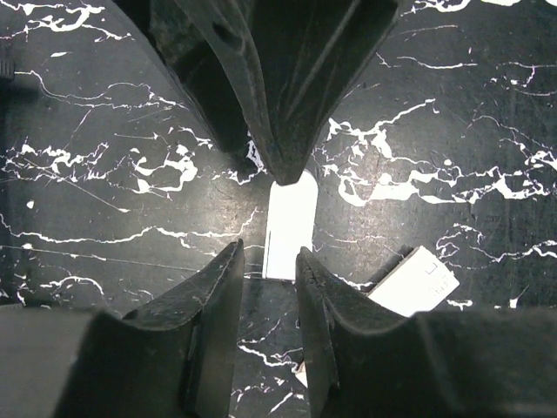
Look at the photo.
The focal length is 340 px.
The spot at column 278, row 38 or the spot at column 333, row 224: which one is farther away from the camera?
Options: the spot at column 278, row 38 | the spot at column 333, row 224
the spot at column 333, row 224
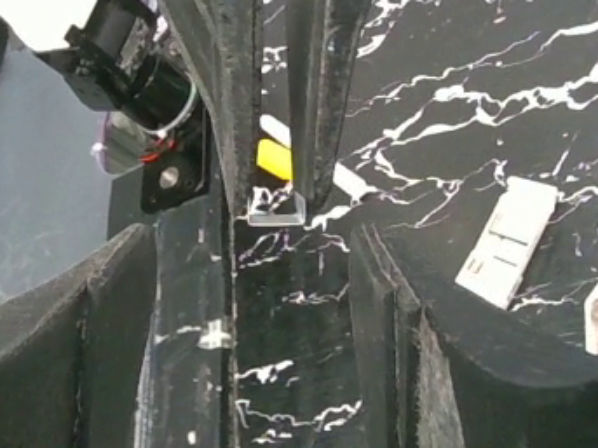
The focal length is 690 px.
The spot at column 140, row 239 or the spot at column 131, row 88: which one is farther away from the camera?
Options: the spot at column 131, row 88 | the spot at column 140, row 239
the spot at column 131, row 88
